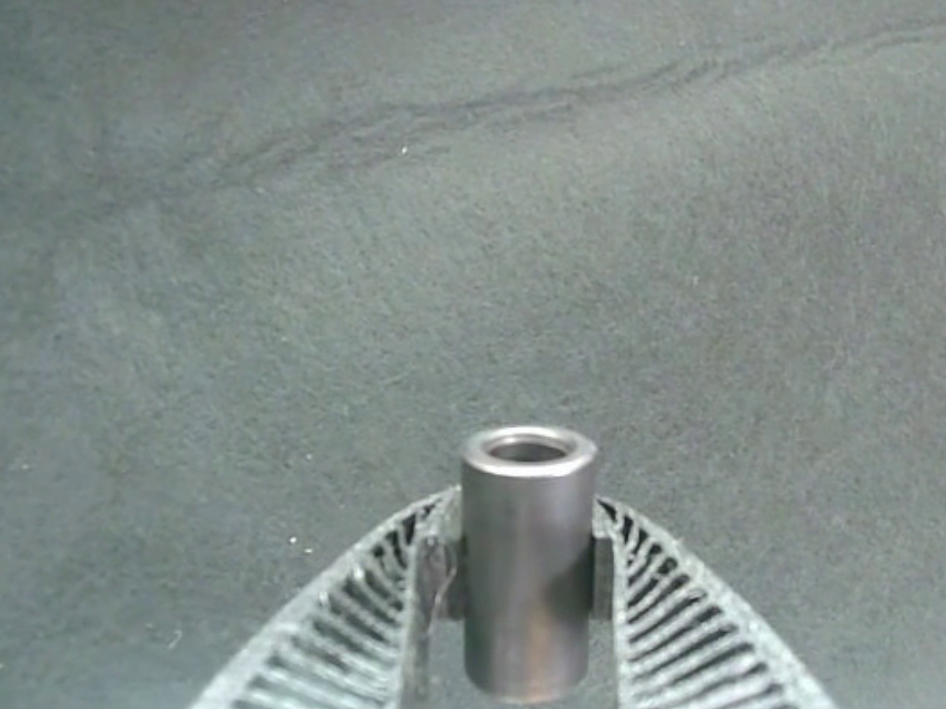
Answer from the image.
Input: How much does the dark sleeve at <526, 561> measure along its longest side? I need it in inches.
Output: That's around 1.6 in.
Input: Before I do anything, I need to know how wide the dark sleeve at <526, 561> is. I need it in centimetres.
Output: My estimate is 2.2 cm.
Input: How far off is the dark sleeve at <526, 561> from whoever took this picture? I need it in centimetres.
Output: Approximately 11.6 cm.
